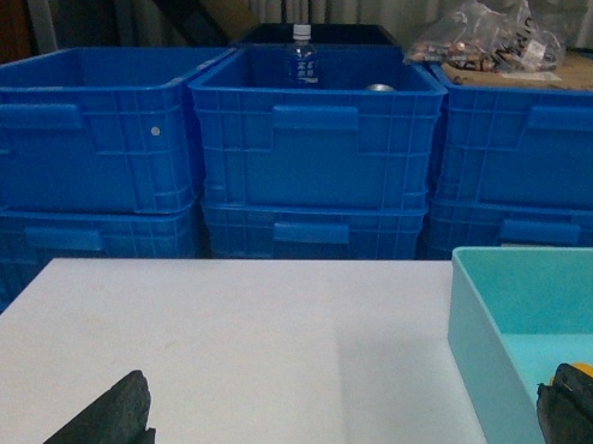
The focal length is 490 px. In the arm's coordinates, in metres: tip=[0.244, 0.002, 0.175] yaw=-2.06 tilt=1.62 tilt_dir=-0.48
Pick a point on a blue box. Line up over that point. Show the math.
Blue box: at (490, 364)
Where the gripper would land: below the image
Gap right in the image ≈ 0.126 m
Gap up in the image ≈ 0.208 m
Image right, in the arm's axes = (cos(yaw), sin(yaw)) = (cos(-2.06), sin(-2.06)) = (-0.470, -0.883)
Image up, in the arm's axes = (-sin(yaw), cos(yaw)) = (0.883, -0.470)
Move = gap right * image right + gap up * image up = 0.126 * (-0.470, -0.883) + 0.208 * (0.883, -0.470) = (0.124, -0.209) m
New position = tip + move = (0.244, 0.002) + (0.124, -0.209) = (0.368, -0.207) m
Length of the move = sqrt(0.124^2 + (-0.209)^2) = 0.243 m
Lined up before moving (within 0.02 m)? 0.243 >= 0.02, so no
